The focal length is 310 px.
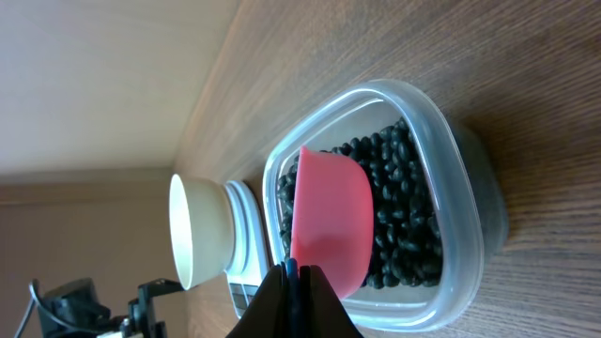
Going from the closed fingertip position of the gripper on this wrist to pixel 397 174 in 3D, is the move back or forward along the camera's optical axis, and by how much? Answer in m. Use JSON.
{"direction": "forward", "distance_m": 0.059}

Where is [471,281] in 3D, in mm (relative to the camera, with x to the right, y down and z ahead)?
(63, 41, 109)

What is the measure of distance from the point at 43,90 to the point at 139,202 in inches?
23.04

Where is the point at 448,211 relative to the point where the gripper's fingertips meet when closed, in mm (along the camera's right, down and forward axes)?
(55, -19, 16)

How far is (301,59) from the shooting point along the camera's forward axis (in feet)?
1.06

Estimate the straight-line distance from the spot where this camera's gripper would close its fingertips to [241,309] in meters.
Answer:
0.44

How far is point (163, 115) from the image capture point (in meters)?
0.78

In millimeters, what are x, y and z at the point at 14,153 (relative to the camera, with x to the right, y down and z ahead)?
(-755, -39, 804)

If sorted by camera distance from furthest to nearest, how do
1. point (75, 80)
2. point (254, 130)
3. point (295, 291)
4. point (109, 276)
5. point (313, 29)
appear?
point (109, 276), point (75, 80), point (254, 130), point (313, 29), point (295, 291)

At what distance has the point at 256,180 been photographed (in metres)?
0.45

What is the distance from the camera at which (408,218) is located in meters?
0.15

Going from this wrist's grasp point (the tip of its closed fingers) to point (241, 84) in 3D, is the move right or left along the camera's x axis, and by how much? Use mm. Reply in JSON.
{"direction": "left", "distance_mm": 87}

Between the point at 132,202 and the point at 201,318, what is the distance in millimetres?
498

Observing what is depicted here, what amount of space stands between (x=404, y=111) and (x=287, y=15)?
270 mm

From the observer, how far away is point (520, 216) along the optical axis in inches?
6.09

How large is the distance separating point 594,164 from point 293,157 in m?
0.16

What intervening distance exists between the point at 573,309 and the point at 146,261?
115.7 cm

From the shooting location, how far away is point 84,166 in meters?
0.99

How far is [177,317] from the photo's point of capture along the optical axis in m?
1.06

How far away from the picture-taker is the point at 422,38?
198 mm

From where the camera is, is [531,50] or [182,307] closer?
[531,50]

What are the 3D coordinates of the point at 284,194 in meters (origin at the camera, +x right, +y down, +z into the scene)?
(-0.010, 0.020, 0.227)

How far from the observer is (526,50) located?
149 mm

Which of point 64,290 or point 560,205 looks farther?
point 64,290

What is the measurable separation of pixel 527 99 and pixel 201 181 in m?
0.38

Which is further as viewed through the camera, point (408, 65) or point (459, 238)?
point (408, 65)

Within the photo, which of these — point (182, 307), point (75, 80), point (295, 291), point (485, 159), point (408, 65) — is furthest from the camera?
point (182, 307)
